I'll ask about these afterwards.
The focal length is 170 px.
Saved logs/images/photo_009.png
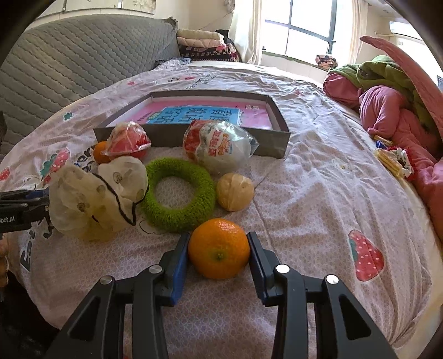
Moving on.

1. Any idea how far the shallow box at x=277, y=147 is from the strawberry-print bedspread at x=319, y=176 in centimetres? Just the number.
7
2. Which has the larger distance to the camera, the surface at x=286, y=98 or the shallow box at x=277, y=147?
surface at x=286, y=98
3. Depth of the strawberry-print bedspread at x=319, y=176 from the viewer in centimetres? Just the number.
19
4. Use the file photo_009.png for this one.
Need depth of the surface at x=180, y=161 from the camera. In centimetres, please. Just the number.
16
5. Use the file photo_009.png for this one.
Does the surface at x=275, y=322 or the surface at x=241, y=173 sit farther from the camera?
surface at x=241, y=173
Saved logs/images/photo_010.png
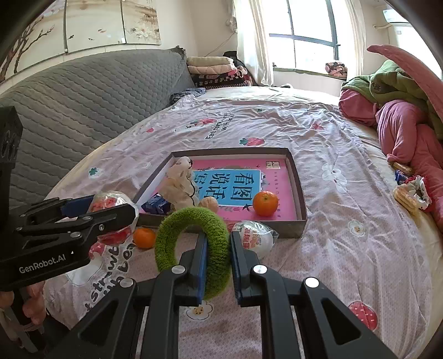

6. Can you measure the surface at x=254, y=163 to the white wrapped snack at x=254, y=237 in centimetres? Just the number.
24
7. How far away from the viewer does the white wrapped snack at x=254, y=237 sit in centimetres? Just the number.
18
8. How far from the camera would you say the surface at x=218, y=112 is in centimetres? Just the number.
73
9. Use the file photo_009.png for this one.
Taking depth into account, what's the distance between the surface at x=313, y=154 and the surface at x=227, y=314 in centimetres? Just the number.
24
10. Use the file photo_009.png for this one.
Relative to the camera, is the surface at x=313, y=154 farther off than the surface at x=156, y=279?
Yes.
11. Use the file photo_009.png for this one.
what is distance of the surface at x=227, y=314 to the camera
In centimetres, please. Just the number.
9
